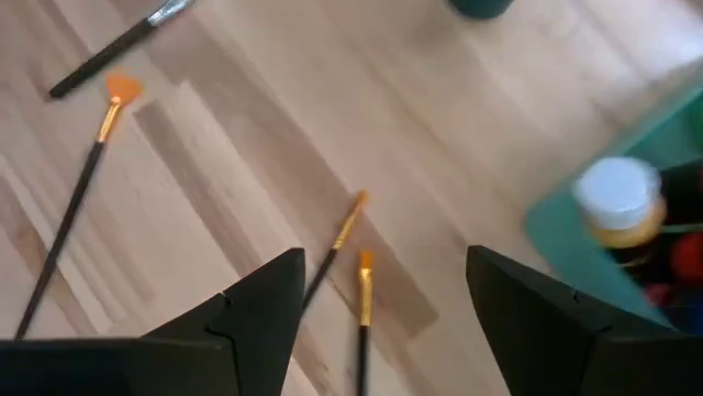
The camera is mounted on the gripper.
The side of the gripper that the thin dark-handled paintbrush seen at 123,87 is on is the left.
In the gripper's frame, the thin dark-handled paintbrush seen at 123,87 sits relative to its pointing line, up or down, at 4.1 centimetres up.
